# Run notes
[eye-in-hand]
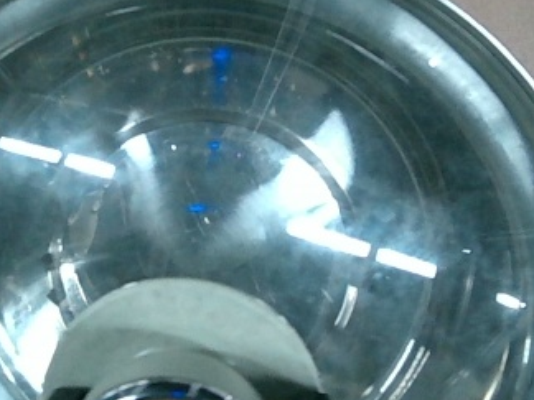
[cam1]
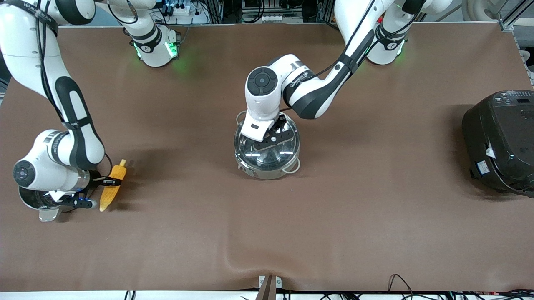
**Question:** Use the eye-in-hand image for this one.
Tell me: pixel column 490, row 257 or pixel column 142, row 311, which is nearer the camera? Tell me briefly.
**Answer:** Closer: pixel column 142, row 311

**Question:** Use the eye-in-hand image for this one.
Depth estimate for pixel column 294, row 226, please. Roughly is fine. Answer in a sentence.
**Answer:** I'd say 21cm.

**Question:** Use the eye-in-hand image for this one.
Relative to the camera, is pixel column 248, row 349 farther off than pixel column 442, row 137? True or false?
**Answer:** false

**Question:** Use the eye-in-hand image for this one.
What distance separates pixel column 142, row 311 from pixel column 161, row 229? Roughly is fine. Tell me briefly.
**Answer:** approx 6cm

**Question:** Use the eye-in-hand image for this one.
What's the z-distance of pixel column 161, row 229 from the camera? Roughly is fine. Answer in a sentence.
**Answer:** It's 21cm away.

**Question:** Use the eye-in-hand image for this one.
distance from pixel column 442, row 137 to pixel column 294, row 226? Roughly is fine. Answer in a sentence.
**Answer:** My estimate is 6cm.

